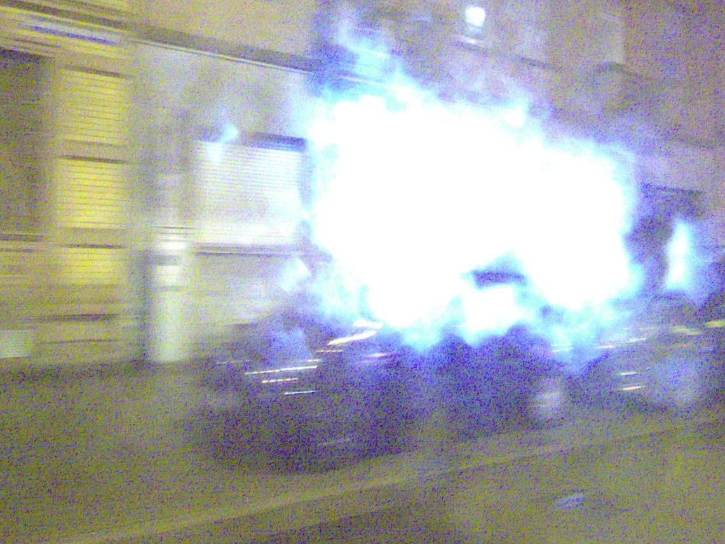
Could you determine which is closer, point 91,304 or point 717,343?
point 717,343

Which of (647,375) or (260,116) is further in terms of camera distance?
(260,116)

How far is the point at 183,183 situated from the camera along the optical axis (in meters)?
8.44

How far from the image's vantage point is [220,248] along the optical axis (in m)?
8.75

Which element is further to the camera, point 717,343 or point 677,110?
point 677,110

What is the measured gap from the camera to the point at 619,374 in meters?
6.65

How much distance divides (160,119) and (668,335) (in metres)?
6.57

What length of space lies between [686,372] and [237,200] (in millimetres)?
6140

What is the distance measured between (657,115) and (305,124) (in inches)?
301

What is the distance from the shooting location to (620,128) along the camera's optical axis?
501 inches

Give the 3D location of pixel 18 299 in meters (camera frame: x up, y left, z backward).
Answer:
(-0.31, 4.10, -7.38)

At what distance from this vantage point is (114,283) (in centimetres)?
805

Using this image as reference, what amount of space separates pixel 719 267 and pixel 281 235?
19.1ft

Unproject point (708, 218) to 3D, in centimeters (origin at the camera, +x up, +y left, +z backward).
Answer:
(122, -823, -1506)

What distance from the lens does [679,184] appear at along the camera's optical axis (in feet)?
48.6

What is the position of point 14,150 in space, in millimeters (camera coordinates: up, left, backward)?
(1425, 4263, -7521)

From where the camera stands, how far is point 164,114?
8111mm

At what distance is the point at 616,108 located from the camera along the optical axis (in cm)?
1208

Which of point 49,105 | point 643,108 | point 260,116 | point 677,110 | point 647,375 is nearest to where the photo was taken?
point 647,375

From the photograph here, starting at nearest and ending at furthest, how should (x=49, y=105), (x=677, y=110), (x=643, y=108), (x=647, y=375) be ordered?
(x=647, y=375), (x=49, y=105), (x=643, y=108), (x=677, y=110)

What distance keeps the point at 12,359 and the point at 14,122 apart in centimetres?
275

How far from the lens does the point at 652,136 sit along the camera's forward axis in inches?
538

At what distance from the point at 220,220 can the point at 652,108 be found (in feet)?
30.8
